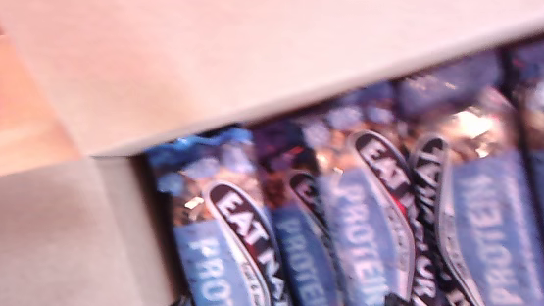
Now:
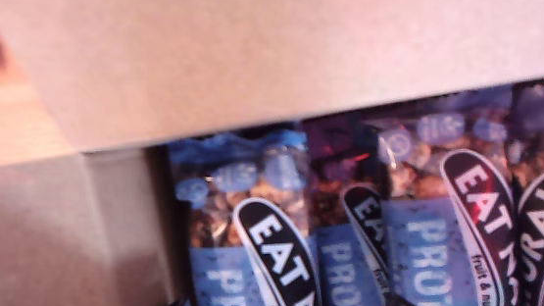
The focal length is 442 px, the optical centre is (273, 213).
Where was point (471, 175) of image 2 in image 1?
[375, 149]
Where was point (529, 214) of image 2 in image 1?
[420, 172]
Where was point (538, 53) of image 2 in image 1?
[380, 53]
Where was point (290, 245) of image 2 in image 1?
[250, 214]
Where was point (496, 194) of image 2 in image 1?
[394, 161]
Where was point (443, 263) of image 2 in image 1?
[366, 217]
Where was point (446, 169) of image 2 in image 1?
[356, 147]
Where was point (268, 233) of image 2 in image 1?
[233, 207]
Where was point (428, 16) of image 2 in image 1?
[309, 37]
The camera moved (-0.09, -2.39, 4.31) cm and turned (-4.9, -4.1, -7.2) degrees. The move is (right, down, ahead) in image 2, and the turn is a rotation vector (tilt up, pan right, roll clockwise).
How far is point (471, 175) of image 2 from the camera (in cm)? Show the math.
Match in image 1: (375, 149)
Lens distortion: small
Corrected for the turn = (375, 149) rotated by (4.9, 4.1, 7.2) degrees = (421, 124)
Shift in y = 124 − 175 = -51 px
Pixels from centre = 124 − 213 = -89 px
Depth = (focal length × move down − pixels from centre × move ahead) ÷ shift = (442 × (-2.39) − (-89) × 4.31) ÷ (-51) = (-1056.38 − (-383.59)) ÷ (-51) = -672.79 ÷ (-51) = 13.2 cm
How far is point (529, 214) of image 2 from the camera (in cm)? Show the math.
Match in image 1: (420, 172)
Lens distortion: small
Corrected for the turn = (420, 172) rotated by (4.9, 4.1, 7.2) degrees = (464, 154)
Shift in x = 464 − 529 = -65 px
Pixels from centre = 464 − 273 = 191 px
Depth = (focal length × move right − pixels from centre × move ahead) ÷ shift = (442 × (-0.09) − 191 × 4.31) ÷ (-65) = (-39.78 − 823.21) ÷ (-65) = -862.99 ÷ (-65) = 13.3 cm
